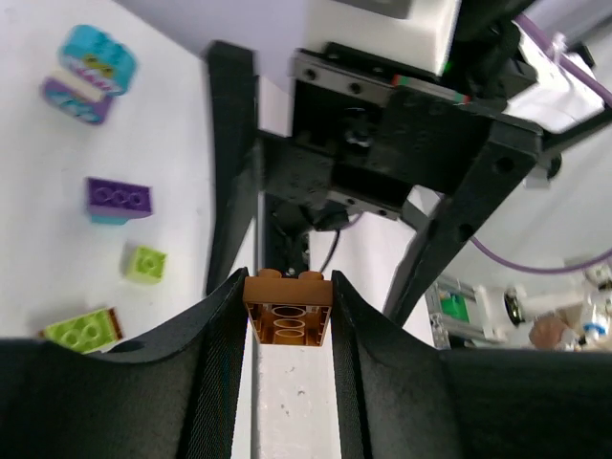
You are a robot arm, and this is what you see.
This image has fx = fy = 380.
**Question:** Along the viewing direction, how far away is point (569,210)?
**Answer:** Approx. 136.0 centimeters.

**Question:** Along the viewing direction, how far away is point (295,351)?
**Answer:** Approx. 51.6 centimeters.

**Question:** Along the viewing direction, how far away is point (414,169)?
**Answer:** Approx. 16.6 centimeters.

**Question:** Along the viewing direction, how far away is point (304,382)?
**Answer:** Approx. 50.8 centimeters.

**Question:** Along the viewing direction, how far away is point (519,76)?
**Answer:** Approx. 24.0 centimeters.

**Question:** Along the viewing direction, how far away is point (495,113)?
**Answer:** Approx. 13.8 centimeters.

